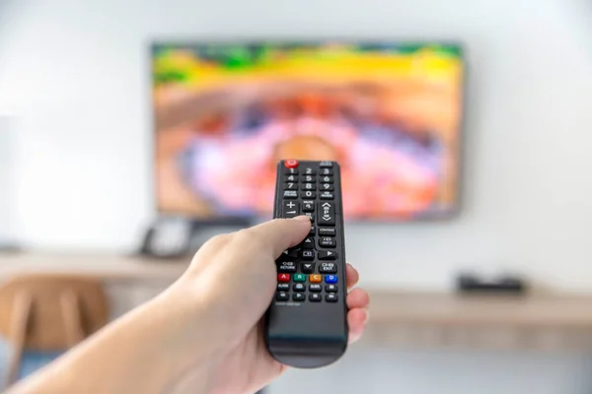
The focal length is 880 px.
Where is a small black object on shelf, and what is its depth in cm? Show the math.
Location: (490, 285)
Edge pixels: (456, 284), (527, 286)
Size in the image = sqrt((527 - 456)**2 + (286 - 284)**2) = 71 px
Physical size ~ 21.9 cm
Distance from the camera = focal length * physical size / size in the image = 880 * 21.9 / 71 = 271.4 cm
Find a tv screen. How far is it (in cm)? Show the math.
Location: (306, 121)
Edge pixels: (155, 124), (460, 127)
Size in the image = sqrt((460 - 155)**2 + (127 - 124)**2) = 305 px
Physical size ~ 94.6 cm
Distance from the camera = focal length * physical size / size in the image = 880 * 94.6 / 305 = 272.9 cm
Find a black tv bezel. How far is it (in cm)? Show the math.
Location: (316, 41)
Edge pixels: (150, 112), (464, 133)
Size in the image = sqrt((464 - 150)**2 + (133 - 112)**2) = 315 px
Physical size ~ 97.6 cm
Distance from the camera = focal length * physical size / size in the image = 880 * 97.6 / 315 = 272.7 cm
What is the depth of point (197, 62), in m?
2.727
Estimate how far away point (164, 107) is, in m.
2.743
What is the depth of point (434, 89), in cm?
267.1
